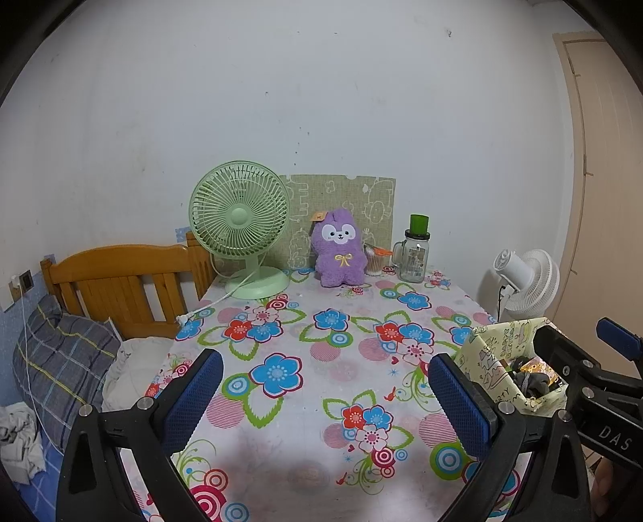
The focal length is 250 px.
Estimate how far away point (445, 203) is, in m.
0.730
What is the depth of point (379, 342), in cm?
43.9
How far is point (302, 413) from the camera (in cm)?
29.8
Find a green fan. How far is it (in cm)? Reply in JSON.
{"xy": [240, 213], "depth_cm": 45.2}
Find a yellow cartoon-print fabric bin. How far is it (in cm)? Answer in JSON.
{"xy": [507, 348], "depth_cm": 31.6}
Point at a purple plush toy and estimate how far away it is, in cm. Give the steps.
Pixel: (340, 263)
Edge pixels: (316, 252), (361, 244)
Span in the image = √((361 - 316)² + (252 - 244)²) = 46 px
True span ≈ 12.1 cm
Distance from the camera = focal length · true span / span in the image = 250 · 12.1 / 46 = 65.8 cm
